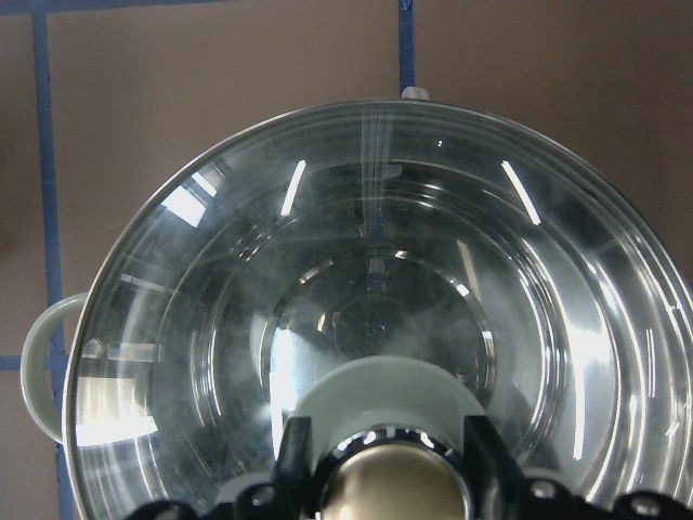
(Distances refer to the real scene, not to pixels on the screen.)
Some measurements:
The estimated distance from the spot at 296,475 to the spot at 182,158 is 26.0 cm.
The camera sees the spot at 393,86 at a depth of 32.2 cm.
Comparing the spot at 182,158 and the spot at 296,475, the smaller distance from the camera belongs to the spot at 296,475.
Of the spot at 25,195 and the spot at 389,196, the camera is closer to the spot at 389,196.
For the spot at 102,249 versus the spot at 540,375, the deeper object is the spot at 102,249.
The spot at 389,196 and the spot at 540,375 sit about 11.4 cm from each other.
The 3D distance between the spot at 25,195 and the spot at 393,86 comes to 25.6 cm.
